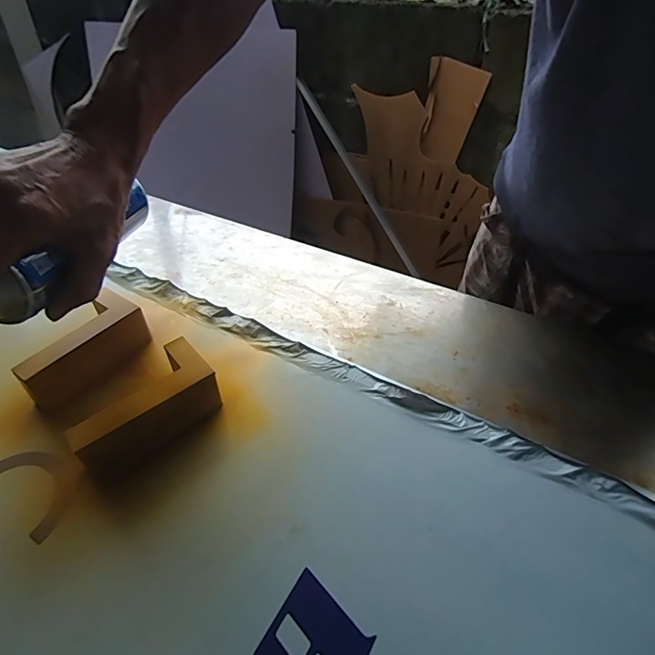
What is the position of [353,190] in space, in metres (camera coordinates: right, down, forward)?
(0.079, -0.412, 1.270)

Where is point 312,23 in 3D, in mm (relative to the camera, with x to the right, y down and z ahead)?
(-37, -770, 1068)

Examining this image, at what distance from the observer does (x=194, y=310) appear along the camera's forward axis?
0.454 m

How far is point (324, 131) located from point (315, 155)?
68 mm

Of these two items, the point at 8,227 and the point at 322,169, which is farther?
the point at 322,169

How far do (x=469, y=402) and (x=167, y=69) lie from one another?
37.5 cm

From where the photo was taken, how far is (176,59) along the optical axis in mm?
320

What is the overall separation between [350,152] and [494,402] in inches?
38.57

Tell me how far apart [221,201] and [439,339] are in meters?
0.927

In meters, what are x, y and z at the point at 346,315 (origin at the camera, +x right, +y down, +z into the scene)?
(0.022, -0.014, 0.486)

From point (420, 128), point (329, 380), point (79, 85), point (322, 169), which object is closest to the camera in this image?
point (329, 380)

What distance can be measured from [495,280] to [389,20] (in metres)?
0.805

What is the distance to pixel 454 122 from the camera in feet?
3.388

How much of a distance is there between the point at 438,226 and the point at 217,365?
3.052ft

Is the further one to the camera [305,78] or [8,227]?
[305,78]

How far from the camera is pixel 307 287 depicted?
527 mm

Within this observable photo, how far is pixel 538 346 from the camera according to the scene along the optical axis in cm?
45.7

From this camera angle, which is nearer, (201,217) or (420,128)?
(201,217)

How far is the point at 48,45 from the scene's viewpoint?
1558mm

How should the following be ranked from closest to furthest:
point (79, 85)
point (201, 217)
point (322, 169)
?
1. point (201, 217)
2. point (322, 169)
3. point (79, 85)

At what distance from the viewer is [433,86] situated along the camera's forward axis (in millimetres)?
1004

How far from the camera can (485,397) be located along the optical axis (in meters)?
0.401

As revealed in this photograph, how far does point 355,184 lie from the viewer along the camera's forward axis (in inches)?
49.69
